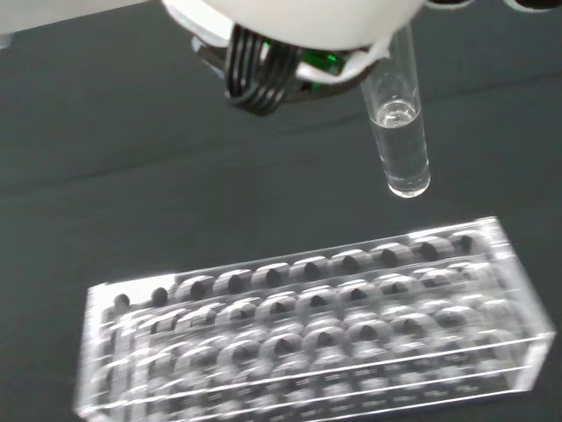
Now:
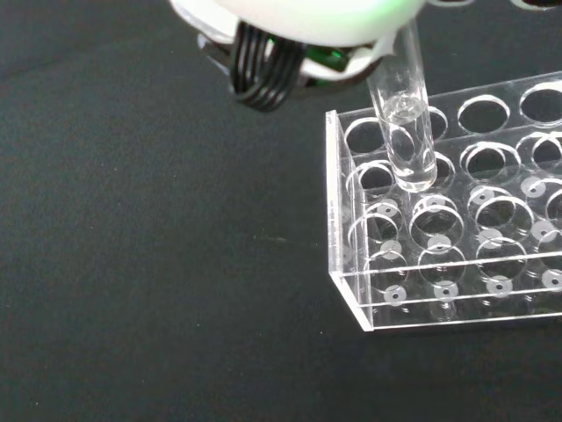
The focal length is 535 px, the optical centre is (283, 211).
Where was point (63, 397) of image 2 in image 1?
out of view
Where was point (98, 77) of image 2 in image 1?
out of view
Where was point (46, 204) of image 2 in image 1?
out of view
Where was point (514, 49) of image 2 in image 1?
[258, 231]
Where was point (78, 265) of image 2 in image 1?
out of view
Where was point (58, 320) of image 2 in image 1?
out of view
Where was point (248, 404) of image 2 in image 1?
out of view
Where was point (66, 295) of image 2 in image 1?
out of view
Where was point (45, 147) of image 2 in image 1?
out of view
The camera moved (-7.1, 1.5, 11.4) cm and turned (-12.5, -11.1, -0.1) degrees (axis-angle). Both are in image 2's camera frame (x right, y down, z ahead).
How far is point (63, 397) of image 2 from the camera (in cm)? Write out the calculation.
In image 1: out of view, so can't triangulate
Depth ≈ 29.7 cm
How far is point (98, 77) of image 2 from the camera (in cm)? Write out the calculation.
In image 1: out of view, so can't triangulate
Depth ≈ 42.2 cm
